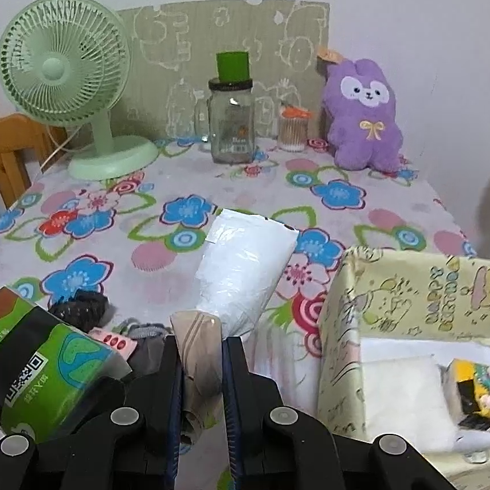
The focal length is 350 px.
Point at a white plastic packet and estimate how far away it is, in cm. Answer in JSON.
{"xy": [247, 250], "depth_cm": 13.3}
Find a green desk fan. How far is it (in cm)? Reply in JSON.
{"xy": [62, 51], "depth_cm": 40.0}
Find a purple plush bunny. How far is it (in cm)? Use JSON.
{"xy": [358, 100], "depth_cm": 50.4}
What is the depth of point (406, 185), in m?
0.49
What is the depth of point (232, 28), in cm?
55.0
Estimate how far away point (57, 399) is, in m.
0.11
